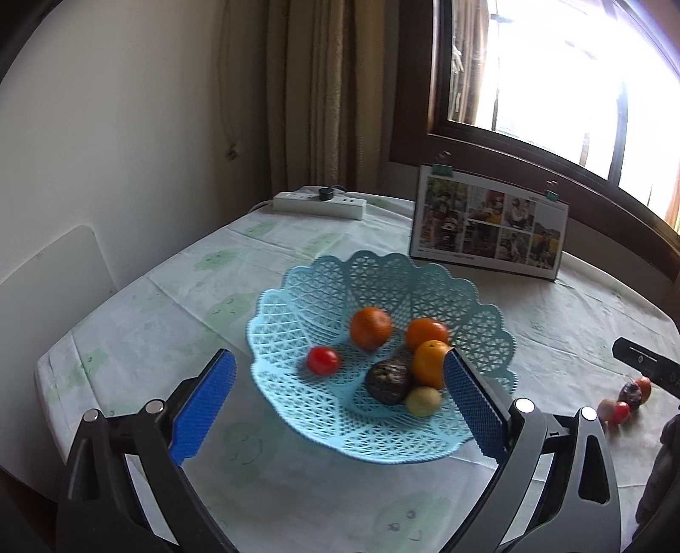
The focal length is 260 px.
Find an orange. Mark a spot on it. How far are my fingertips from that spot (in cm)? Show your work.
Where the fingertips would meet: at (337, 346), depth ≈ 13.1 cm
Orange: at (372, 323), depth ≈ 22.2 cm
Ahead = object depth - fingertip depth = 22.2 - 13.1 = 9.1 cm
Right of the fingertips ≈ 3.0 cm
Down from the fingertips ≈ 0.4 cm
Straight-line distance = sqrt(ahead^2 + right^2 + down^2) = sqrt(9.1^2 + 3.0^2 + 0.4^2) = 9.6 cm
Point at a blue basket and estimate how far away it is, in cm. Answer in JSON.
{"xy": [334, 411], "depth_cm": 17.9}
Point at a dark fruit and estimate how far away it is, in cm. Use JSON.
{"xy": [388, 379], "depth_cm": 18.4}
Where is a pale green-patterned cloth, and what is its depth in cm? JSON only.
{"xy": [279, 492], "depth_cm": 13.1}
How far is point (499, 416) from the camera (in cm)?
6.1
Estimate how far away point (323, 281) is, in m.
0.27
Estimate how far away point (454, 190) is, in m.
0.35
